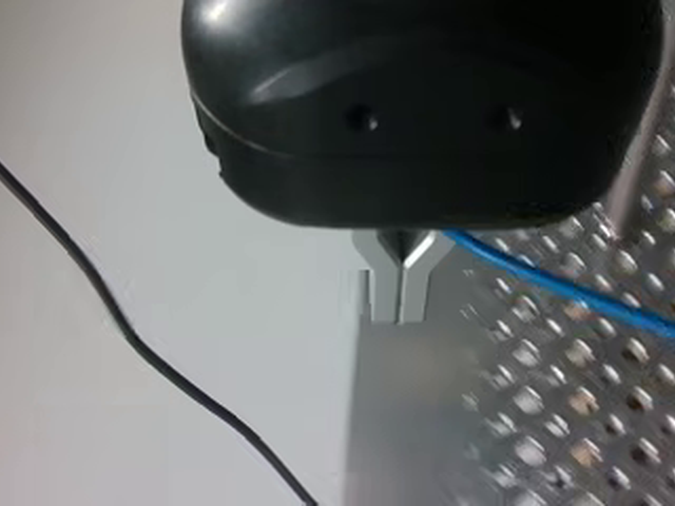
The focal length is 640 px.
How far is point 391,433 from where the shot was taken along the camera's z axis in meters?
0.26

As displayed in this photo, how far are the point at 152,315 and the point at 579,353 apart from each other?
0.21 meters

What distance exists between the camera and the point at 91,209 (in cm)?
38.6

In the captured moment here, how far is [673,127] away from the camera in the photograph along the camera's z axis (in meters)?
0.29

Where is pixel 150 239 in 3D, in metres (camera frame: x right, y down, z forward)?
(-0.105, -0.008, 0.363)

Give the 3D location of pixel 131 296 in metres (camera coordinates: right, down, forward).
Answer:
(-0.111, 0.023, 0.349)

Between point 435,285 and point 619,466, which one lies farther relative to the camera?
point 435,285

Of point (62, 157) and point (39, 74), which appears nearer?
point (62, 157)

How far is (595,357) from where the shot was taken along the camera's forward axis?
0.831 feet

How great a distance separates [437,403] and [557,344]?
0.06 meters

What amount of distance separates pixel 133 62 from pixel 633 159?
324 mm

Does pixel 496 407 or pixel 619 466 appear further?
pixel 496 407

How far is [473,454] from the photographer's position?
0.808ft

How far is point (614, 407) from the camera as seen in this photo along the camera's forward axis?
0.24 metres

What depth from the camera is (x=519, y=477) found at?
238mm

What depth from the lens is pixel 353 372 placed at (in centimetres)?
27.6

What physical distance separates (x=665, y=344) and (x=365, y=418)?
0.12 metres
